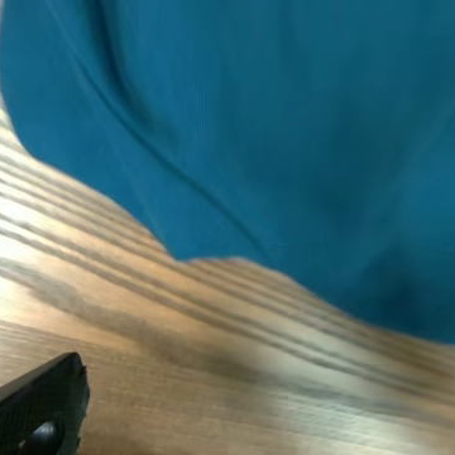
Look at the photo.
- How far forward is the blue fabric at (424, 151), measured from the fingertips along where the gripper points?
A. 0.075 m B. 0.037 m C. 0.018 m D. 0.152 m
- D
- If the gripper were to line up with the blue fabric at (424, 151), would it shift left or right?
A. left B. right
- B
